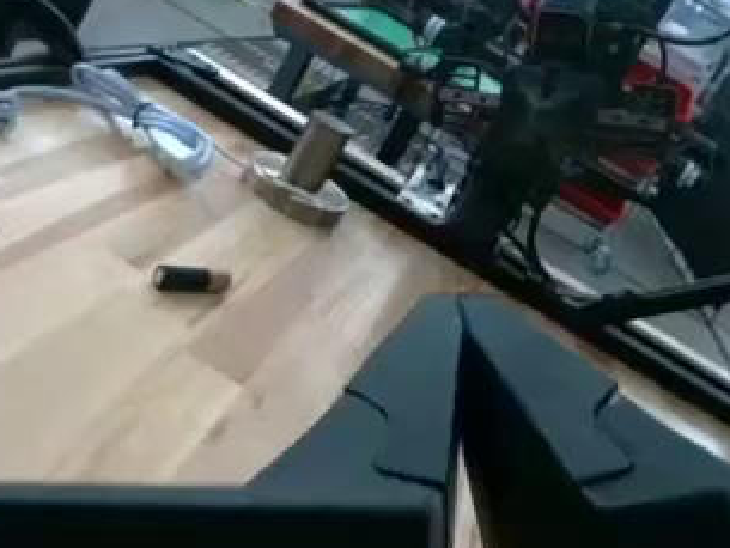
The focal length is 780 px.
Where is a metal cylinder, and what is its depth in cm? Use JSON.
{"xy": [326, 132], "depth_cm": 66.6}
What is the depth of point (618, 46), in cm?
61.9
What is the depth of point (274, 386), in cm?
42.5
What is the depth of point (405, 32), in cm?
232.3
